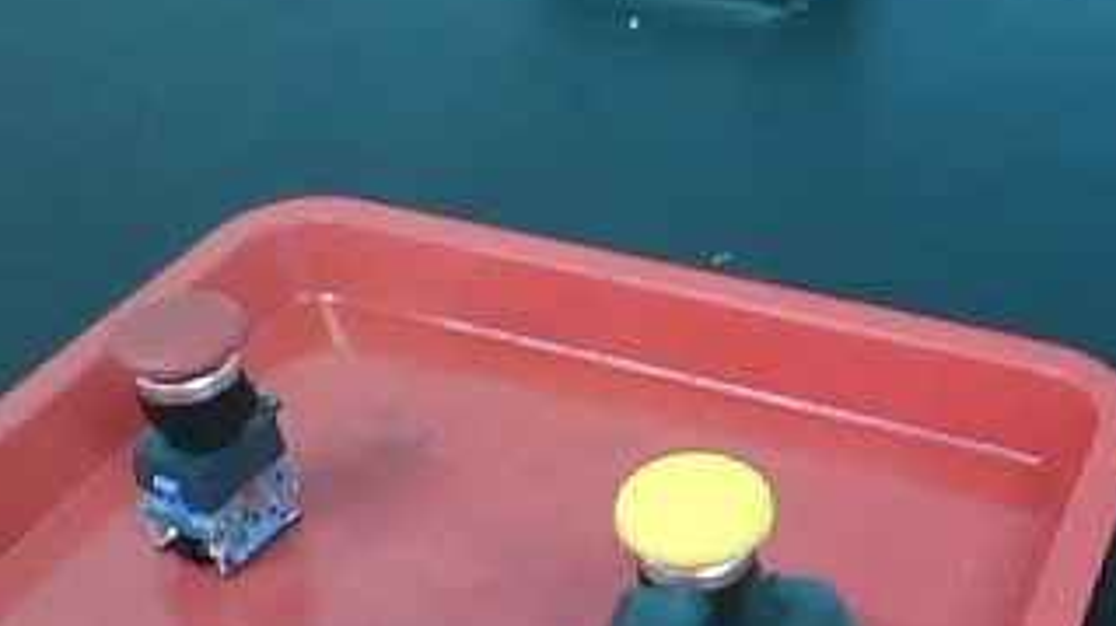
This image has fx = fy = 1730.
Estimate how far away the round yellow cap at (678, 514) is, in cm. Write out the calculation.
Real span ~ 3.8 cm
Edges: (617, 514), (774, 514)
Span in the image = 774 - 617 = 157 px
Depth = focal length * real span / span in the image = 1730 * 3.8 / 157 = 41.9 cm
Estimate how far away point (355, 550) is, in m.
0.516
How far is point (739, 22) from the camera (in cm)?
82.9
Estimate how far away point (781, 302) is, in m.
0.570
